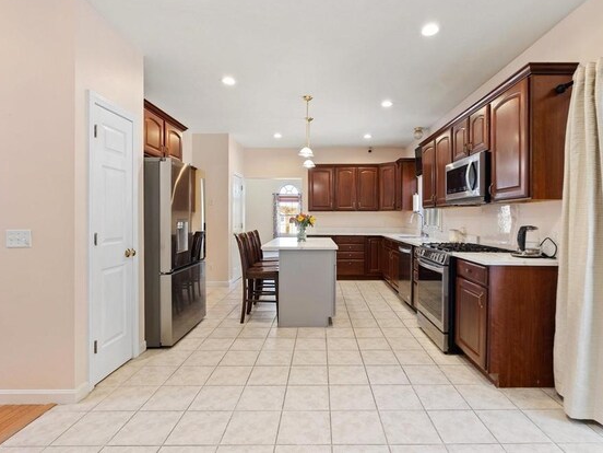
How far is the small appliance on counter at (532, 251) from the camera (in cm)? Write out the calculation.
Edge pixels: (512, 252), (557, 252)
Physical size ≈ 36.5 cm
Size in the image = 557 - 512 = 45 px
Focal length ≈ 340 px
Distance = focal length * physical size / size in the image = 340 * 36.5 / 45 = 275.8 cm
